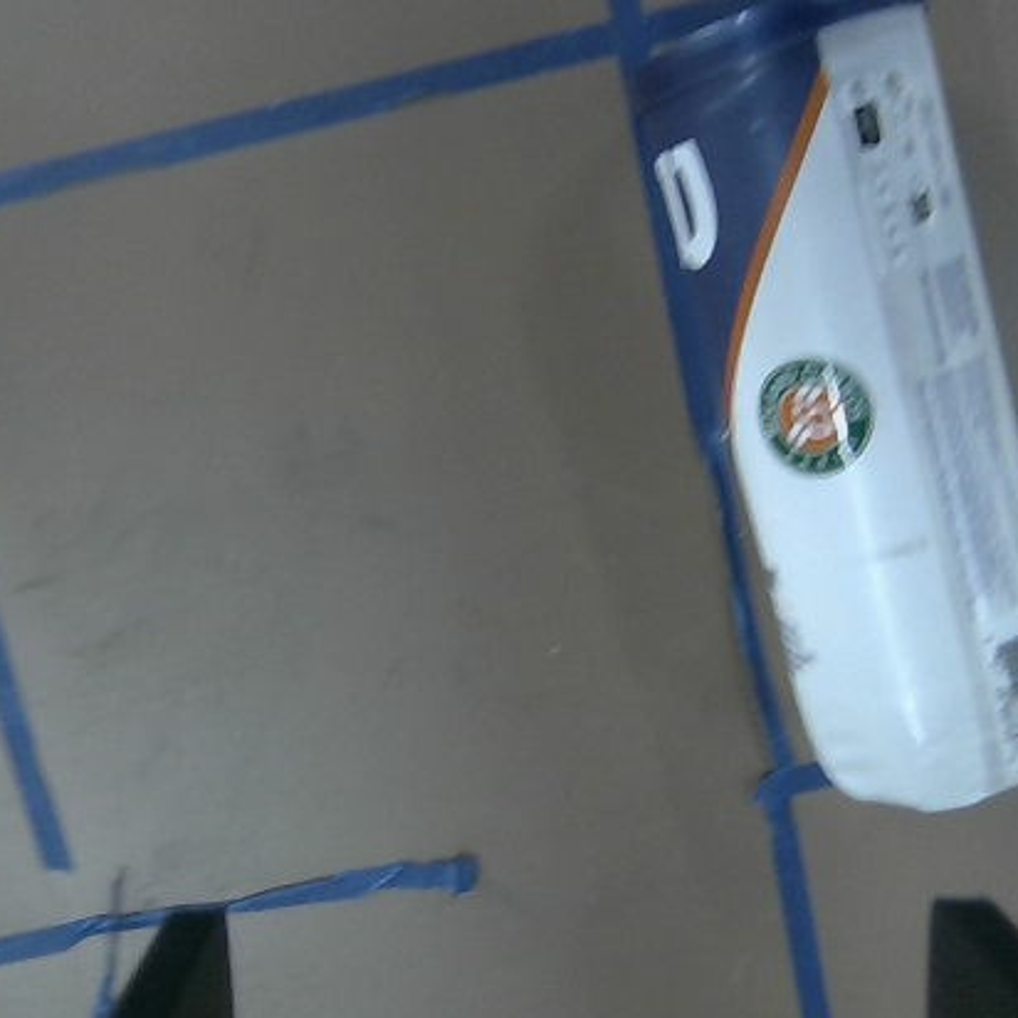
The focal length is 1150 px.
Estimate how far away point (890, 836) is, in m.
0.386
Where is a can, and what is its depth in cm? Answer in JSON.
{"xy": [841, 359], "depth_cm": 29.2}
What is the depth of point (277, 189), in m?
0.347
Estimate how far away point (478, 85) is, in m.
0.342
